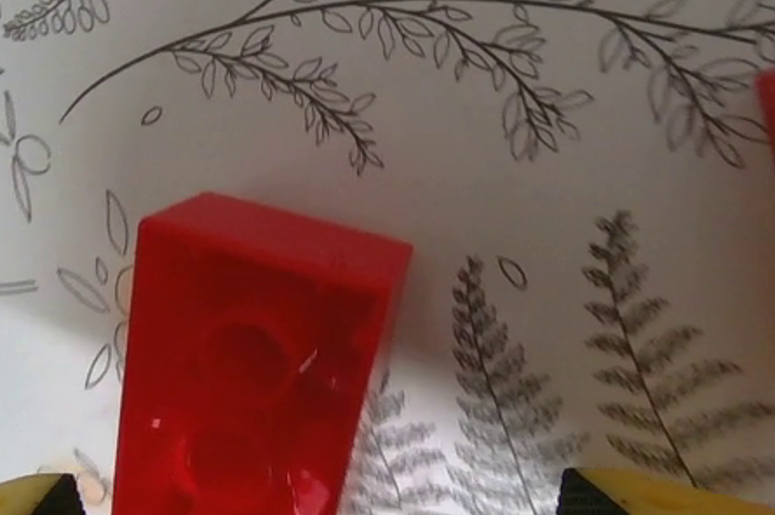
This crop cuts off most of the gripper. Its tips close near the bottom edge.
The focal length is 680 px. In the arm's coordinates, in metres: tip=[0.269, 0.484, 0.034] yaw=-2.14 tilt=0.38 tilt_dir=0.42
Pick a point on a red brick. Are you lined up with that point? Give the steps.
Red brick: at (256, 435)
Spot straight below the gripper: (322, 501)
Gap right in the picture ≈ -0.008 m
Gap up in the picture ≈ 0.012 m
Picture right, in the arm's axes = (cos(yaw), sin(yaw)) = (cos(-2.14), sin(-2.14)) = (-0.539, -0.842)
Picture up, in the arm's axes = (-sin(yaw), cos(yaw)) = (0.842, -0.539)
Move = gap right × picture right + gap up × picture up = -0.008 × (-0.539, -0.842) + 0.012 × (0.842, -0.539) = (0.014, 0.000) m
Goal = tip + move = (0.269, 0.484) + (0.014, 0.000) = (0.283, 0.484) m
Distance to move = √(0.014² + 0.000²) = 0.014 m
Lined up (within 0.02 m)? 0.014 < 0.02, so yes
